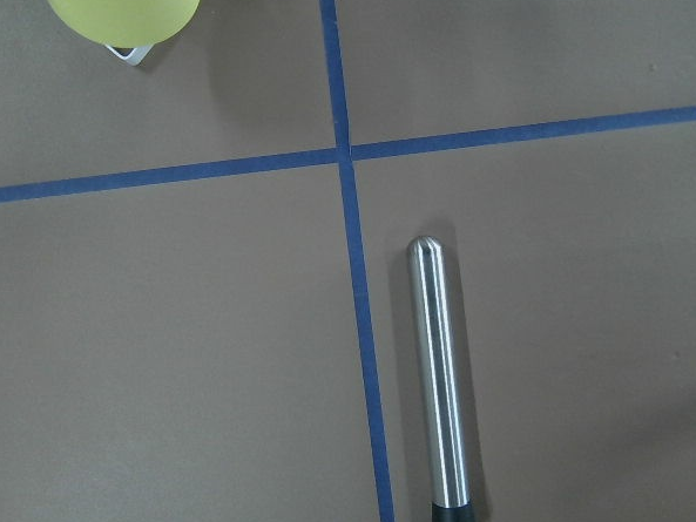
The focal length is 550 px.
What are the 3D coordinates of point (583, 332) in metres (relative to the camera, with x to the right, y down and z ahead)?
(0.158, 0.048, 0.364)

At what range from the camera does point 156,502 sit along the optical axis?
1.214 feet

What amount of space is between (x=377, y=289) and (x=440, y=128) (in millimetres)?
113

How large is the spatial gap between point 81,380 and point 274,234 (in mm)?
162

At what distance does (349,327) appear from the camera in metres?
0.364

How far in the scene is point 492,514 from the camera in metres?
0.371

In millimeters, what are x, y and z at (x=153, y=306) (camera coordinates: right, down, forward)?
(-129, 30, 362)

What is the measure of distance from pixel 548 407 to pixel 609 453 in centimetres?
5.3

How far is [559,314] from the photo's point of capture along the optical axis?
363mm

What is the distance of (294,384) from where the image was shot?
0.366m

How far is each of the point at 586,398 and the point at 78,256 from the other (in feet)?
1.151

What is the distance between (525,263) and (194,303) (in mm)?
221

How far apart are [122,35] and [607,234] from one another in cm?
31.1

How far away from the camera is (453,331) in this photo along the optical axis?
0.364 m

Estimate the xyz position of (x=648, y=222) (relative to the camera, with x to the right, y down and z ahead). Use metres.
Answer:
(0.199, -0.026, 0.359)

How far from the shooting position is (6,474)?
369 mm

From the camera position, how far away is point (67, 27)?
351 millimetres

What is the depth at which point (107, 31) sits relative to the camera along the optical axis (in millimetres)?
263
